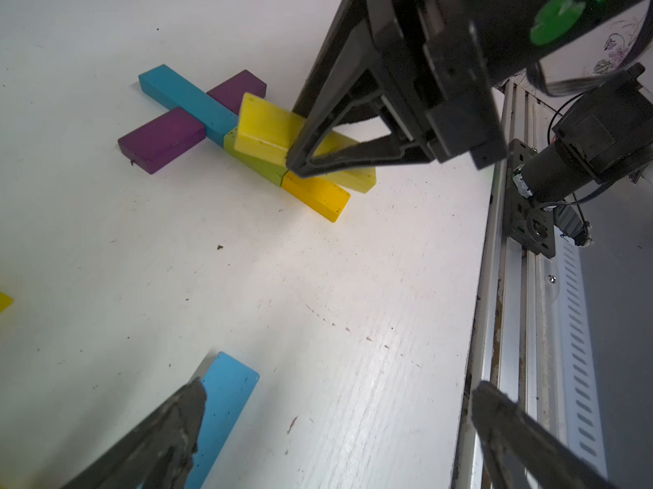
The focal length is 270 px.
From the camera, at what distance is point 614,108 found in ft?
0.904

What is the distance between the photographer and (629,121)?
0.875 feet

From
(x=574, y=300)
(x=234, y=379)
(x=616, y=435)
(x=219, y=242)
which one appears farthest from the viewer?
(x=574, y=300)

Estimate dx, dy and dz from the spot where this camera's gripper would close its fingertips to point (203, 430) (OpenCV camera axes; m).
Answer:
(-0.070, 0.045, 0.056)

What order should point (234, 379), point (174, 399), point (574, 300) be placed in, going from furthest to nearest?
point (574, 300), point (234, 379), point (174, 399)

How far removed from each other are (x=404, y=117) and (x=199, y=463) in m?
0.191

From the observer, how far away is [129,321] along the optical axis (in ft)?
0.579

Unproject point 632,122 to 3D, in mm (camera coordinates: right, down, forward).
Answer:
(312, -117, 265)

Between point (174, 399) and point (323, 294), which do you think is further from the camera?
point (323, 294)

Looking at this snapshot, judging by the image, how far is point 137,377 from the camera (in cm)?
16.5

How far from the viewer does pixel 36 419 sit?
14.6 centimetres

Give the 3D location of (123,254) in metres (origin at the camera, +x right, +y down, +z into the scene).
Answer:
(-0.137, 0.006, 0.193)

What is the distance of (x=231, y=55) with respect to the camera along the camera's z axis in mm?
319

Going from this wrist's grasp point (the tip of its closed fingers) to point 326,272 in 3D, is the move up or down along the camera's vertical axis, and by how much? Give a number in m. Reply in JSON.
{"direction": "up", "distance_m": 0.027}

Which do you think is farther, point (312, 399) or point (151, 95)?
point (151, 95)

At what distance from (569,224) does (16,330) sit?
54.9cm

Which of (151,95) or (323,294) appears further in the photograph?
(151,95)

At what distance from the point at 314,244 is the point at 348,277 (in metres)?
0.040

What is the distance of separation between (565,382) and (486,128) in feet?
0.895

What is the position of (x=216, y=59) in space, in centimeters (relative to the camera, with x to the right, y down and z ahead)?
(-12.2, -19.3, 30.9)

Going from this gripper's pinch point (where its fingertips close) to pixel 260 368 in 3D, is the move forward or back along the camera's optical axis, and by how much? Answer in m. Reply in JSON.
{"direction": "forward", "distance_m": 0.090}

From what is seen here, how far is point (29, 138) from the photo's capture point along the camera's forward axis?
0.685 ft

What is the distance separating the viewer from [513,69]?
0.109 metres

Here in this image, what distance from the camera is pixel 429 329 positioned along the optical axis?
0.780 ft

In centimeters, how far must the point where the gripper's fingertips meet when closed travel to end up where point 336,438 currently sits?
11.0

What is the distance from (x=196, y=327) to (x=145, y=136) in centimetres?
14.8

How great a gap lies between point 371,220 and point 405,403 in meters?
0.151
